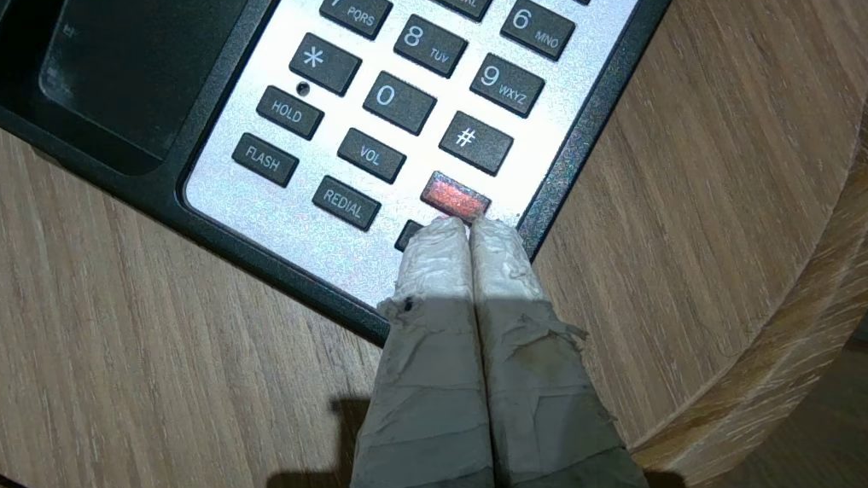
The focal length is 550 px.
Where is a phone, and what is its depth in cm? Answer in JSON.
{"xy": [126, 90], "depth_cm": 14.0}
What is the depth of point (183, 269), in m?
0.157
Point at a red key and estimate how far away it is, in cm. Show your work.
Pixel: (456, 195)
Endpoints: (426, 184), (483, 214)
Size in pixels = √((483 − 426)² + (214 − 184)²) = 64 px
Actual size ≈ 1.5 cm
Distance from the camera = focal length × actual size / size in pixels = 550 × 1.5 / 64 = 12.9 cm
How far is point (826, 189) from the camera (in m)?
0.162
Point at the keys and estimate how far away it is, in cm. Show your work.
Pixel: (418, 90)
Endpoints: (371, 88), (427, 117)
Size in pixels = √((427 − 371)² + (117 − 88)²) = 63 px
Actual size ≈ 1.5 cm
Distance from the camera = focal length × actual size / size in pixels = 550 × 1.5 / 63 = 13.1 cm
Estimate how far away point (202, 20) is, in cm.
13.8
